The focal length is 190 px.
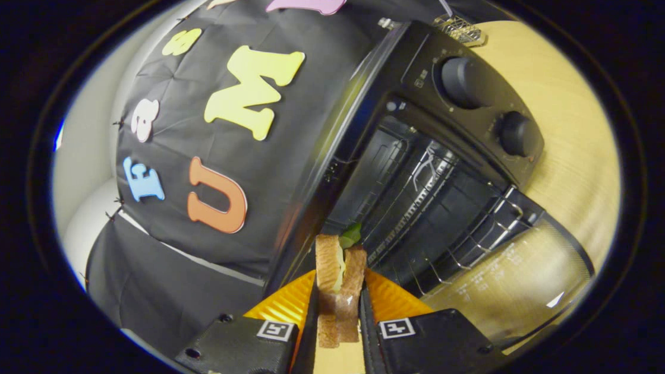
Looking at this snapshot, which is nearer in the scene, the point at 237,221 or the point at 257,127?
the point at 257,127

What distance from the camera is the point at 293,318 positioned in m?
0.077

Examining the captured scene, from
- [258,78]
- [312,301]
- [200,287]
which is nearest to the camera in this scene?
[312,301]

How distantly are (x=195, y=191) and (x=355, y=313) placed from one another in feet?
2.536

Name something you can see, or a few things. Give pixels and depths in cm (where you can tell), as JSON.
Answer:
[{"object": "sandwich", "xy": [339, 285], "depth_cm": 11.0}, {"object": "wire rack", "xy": [428, 214]}]

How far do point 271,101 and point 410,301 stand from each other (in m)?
0.603

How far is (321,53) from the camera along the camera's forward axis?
0.438m

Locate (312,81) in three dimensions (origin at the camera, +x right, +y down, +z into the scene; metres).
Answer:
(-0.059, -0.348, 0.476)

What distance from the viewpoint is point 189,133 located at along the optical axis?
56.1 cm

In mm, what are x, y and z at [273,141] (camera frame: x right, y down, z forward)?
(-177, -157, 550)

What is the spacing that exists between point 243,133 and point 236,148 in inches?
2.27

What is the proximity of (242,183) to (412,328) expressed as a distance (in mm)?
650

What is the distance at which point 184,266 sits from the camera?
2.145 feet

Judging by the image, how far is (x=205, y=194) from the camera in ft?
2.076

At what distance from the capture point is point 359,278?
0.371 ft

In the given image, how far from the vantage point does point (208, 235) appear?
69.7cm

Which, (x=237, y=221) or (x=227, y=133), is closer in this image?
(x=227, y=133)

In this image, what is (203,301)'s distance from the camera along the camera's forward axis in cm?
54.4
